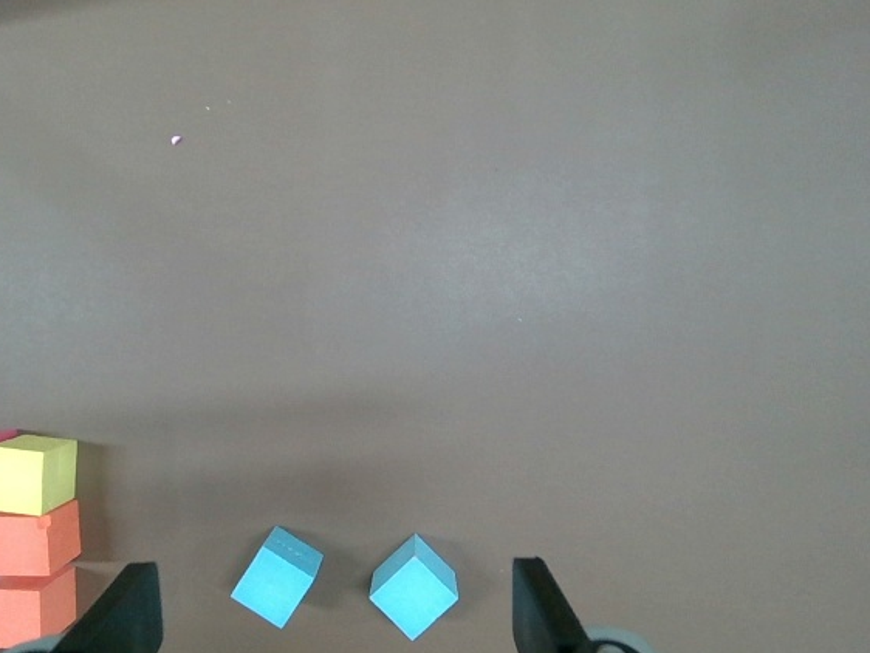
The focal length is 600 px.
Horizontal move in the image needed to bring the yellow cube seen at <28, 466> to the light blue cube seen at <284, 570>: right.
In this photo, the way the light blue cube seen at <284, 570> must go, left or right, to reach the orange block seen at <22, 608> is left.
Sliding the yellow cube seen at <28, 466> over to the orange block seen at <22, 608> would move it in the image in this vertical direction: down.
the on-screen vertical direction for getting the light blue cube seen at <284, 570> to the yellow cube seen at <28, 466> is up
